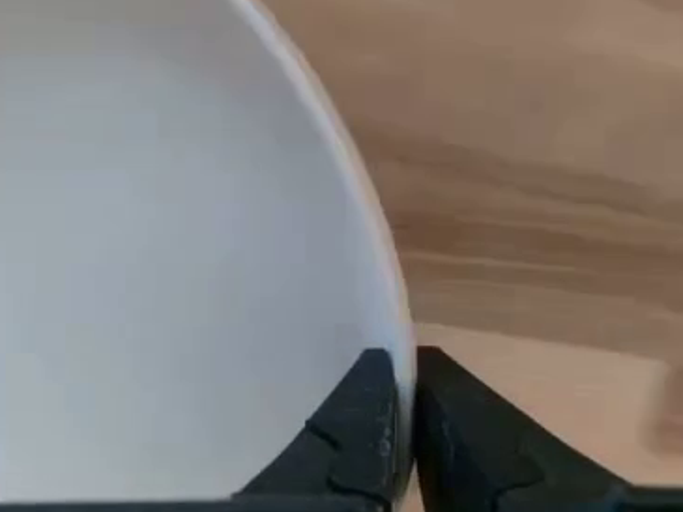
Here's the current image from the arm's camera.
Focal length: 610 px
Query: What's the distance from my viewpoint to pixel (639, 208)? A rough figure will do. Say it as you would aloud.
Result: Nineteen centimetres
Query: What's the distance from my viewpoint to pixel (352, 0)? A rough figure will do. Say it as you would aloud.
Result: Seventeen centimetres
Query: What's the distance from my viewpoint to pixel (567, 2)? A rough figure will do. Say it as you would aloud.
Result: Seventeen centimetres
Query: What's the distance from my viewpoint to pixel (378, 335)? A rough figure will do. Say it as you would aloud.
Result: Eleven centimetres
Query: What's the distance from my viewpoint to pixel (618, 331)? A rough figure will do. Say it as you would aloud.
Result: Nineteen centimetres
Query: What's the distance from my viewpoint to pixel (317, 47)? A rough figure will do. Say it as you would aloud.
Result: Seventeen centimetres
